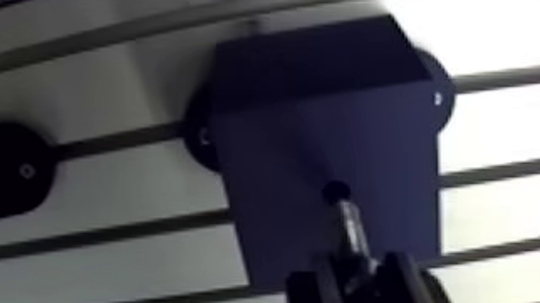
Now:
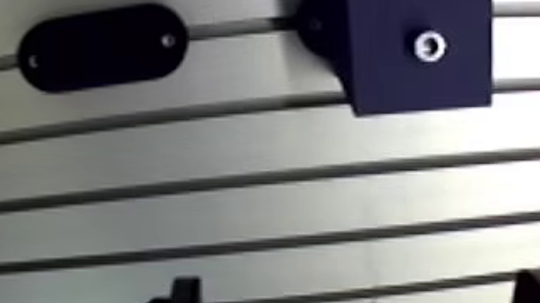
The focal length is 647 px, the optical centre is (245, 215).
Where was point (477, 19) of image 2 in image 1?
[413, 147]
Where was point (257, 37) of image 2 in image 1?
[140, 150]
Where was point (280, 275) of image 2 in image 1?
out of view
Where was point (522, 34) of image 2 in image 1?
[505, 109]
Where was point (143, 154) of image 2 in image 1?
[35, 283]
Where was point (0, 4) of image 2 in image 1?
out of view
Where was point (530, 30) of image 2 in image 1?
[516, 104]
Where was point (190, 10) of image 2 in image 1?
[53, 126]
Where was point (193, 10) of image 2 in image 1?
[57, 126]
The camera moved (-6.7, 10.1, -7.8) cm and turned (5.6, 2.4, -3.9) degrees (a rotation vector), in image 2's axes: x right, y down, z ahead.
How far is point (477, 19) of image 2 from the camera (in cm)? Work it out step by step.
Match in image 1: (413, 147)
Lens distortion: too large to triangulate
Depth by eye ≈ 29.5 cm
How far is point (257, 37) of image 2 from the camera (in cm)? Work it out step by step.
Match in image 1: (140, 150)
Lens distortion: too large to triangulate
Depth by eye ≈ 37.1 cm
